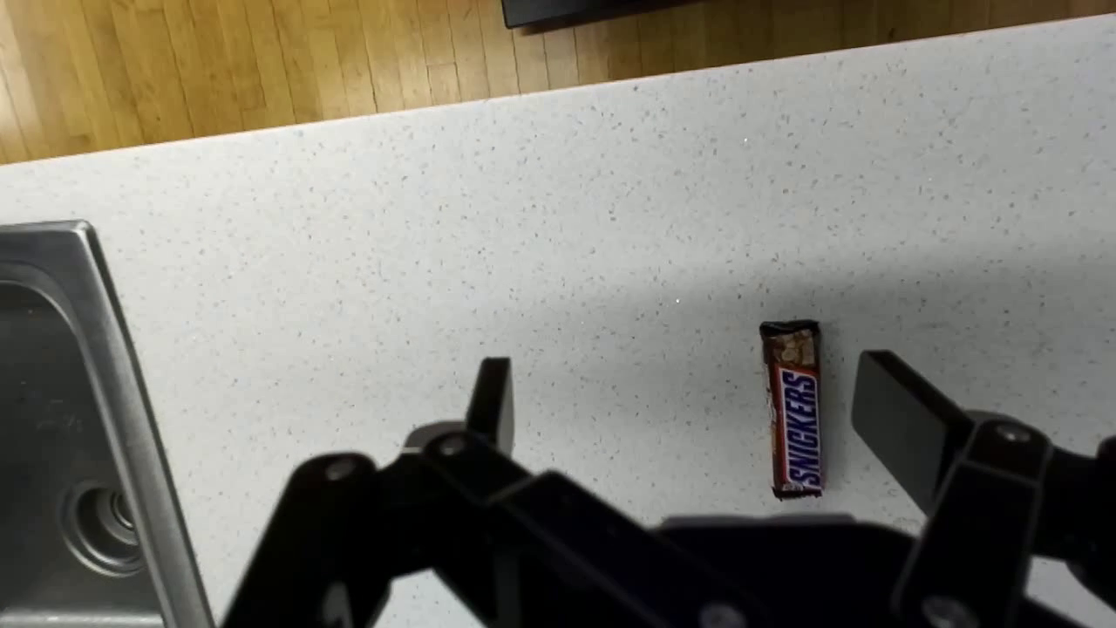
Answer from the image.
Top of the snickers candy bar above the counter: 2 cm
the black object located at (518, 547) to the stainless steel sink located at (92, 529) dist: 83 cm
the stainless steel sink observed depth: 71 cm
